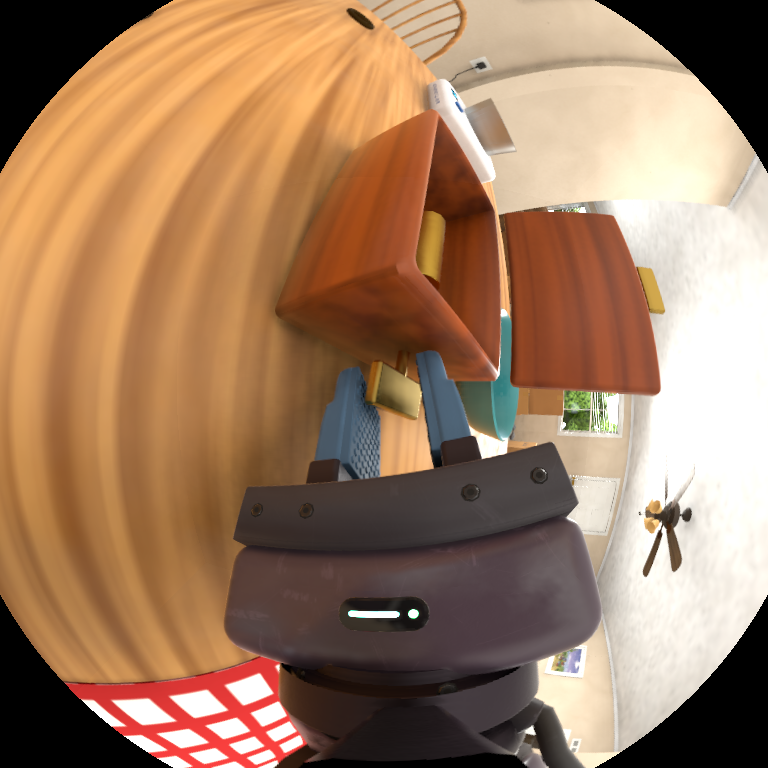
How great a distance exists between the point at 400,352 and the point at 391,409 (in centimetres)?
2.9

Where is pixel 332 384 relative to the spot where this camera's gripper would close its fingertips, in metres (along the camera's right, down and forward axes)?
(-0.035, -0.002, 0.015)

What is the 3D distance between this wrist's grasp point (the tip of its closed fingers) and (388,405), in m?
0.02

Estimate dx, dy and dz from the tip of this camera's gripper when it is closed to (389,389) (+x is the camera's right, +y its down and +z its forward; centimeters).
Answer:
(-0.4, 0.0, -1.5)

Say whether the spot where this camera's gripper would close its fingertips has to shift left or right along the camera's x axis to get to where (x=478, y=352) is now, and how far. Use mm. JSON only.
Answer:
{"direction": "right", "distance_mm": 39}

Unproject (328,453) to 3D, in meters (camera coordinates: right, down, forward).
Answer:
(-0.019, 0.023, 0.086)

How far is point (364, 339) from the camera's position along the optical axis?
12.6 cm

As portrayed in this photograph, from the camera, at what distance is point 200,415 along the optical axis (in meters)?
0.09

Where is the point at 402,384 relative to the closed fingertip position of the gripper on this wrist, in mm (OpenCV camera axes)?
(3, -2, -7)

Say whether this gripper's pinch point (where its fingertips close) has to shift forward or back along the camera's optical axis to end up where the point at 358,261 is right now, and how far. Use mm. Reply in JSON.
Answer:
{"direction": "back", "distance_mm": 49}

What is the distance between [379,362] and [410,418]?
3.8cm

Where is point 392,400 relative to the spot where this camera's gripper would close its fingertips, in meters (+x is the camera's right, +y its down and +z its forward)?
(-0.002, 0.005, -0.013)

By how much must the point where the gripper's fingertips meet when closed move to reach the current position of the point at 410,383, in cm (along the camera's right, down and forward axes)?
(0.7, -0.3, -0.1)

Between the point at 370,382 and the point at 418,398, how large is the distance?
3.6cm

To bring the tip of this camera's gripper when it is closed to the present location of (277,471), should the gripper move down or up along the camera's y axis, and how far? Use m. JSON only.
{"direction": "down", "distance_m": 0.040}

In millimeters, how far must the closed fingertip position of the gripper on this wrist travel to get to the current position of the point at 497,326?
80

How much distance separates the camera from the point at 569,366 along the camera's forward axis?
132mm

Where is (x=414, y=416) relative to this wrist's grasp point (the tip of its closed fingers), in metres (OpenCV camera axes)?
(0.010, 0.014, 0.003)

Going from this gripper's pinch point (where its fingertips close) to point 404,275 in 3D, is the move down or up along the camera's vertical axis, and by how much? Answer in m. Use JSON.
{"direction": "up", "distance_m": 0.034}

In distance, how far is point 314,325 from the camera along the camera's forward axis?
0.12 meters
